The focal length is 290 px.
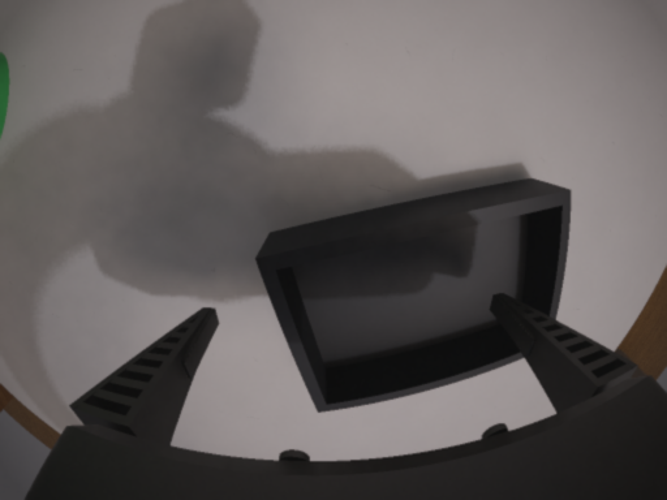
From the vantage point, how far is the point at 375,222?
0.322 feet

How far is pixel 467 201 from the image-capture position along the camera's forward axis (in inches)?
3.86

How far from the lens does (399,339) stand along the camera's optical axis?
0.448 ft

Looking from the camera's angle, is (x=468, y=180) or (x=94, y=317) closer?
(x=468, y=180)

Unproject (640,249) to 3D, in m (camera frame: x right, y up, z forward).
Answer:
(0.229, 0.000, 0.128)

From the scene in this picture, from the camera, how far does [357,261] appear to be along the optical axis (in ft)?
0.394

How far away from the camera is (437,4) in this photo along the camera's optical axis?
0.083 metres

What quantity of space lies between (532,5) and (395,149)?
4.24 inches

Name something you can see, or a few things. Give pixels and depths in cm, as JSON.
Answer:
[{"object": "tray", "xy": [414, 288], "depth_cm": 12.6}]

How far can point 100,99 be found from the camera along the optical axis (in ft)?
0.296

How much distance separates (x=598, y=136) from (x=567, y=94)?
33 millimetres

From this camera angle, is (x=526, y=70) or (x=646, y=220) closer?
(x=526, y=70)

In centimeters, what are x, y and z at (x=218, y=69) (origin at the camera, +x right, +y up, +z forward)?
(-4.5, 7.1, 9.2)

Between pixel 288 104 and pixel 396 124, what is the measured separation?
0.042 metres

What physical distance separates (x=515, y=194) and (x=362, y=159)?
6.1 centimetres

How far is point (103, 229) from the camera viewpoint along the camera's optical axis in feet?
0.372

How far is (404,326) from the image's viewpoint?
0.438ft

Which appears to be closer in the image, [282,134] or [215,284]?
[282,134]
